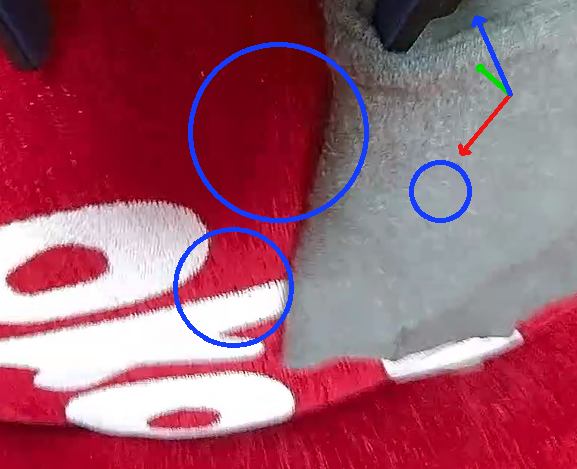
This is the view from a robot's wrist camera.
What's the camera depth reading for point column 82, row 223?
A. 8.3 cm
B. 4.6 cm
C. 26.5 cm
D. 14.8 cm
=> D
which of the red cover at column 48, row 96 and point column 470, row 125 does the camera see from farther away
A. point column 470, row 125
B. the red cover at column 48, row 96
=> A
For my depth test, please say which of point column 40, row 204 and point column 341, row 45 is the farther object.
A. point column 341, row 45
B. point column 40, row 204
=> B
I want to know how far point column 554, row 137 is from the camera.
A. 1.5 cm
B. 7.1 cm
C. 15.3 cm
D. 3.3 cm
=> C
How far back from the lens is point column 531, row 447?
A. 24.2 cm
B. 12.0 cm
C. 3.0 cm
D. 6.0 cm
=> A
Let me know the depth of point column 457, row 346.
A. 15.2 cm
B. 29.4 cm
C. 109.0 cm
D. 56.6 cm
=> B
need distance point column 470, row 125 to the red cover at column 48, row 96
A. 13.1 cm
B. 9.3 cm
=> A
